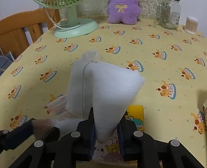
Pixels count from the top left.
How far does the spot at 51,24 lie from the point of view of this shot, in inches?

21.4in

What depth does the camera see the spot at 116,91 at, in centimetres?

9.3cm

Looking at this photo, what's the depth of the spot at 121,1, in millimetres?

367mm

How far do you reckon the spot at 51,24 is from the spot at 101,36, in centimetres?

37.6cm

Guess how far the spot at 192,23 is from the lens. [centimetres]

34.4cm

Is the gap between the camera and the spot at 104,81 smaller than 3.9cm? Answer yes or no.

No

